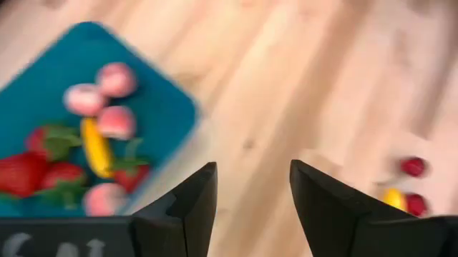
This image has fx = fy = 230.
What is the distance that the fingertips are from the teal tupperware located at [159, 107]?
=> 16 centimetres
